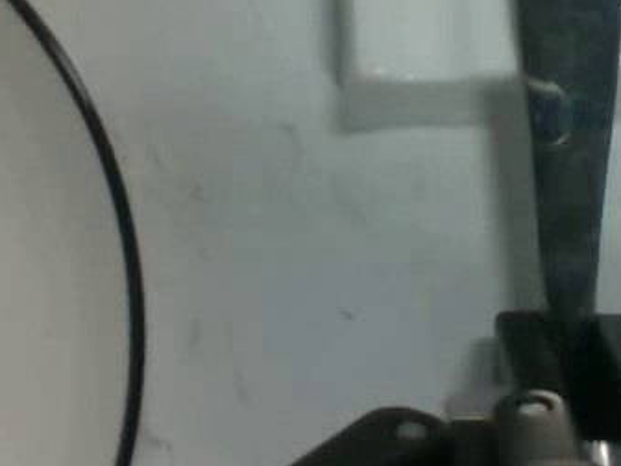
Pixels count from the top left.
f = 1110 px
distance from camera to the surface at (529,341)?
~16.9 cm
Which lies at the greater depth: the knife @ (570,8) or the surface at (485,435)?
the knife @ (570,8)
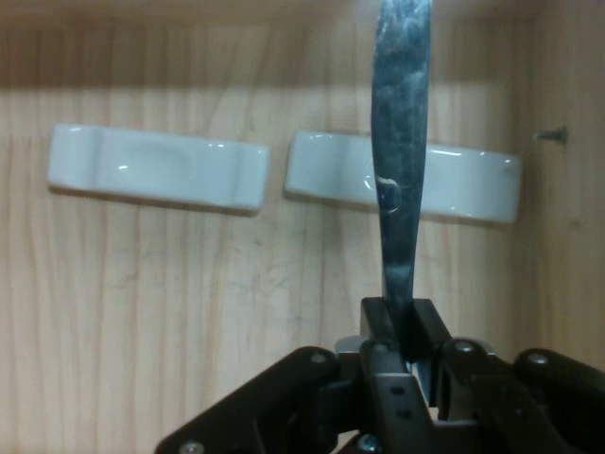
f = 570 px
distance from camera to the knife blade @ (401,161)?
~16.8 cm
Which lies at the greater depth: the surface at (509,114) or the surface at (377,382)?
the surface at (509,114)
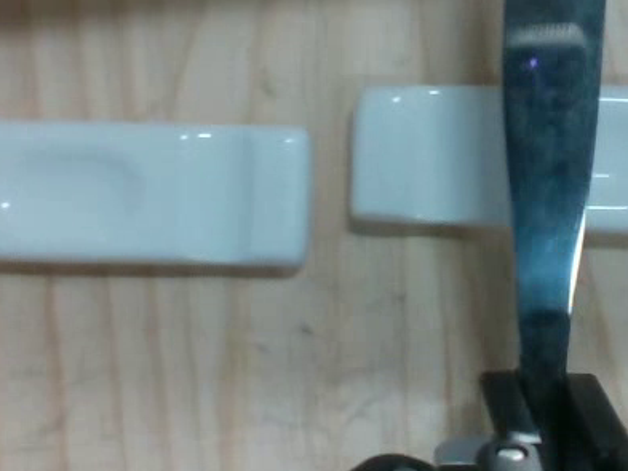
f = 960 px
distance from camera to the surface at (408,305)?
~24.1 cm
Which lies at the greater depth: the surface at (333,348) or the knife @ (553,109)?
the surface at (333,348)
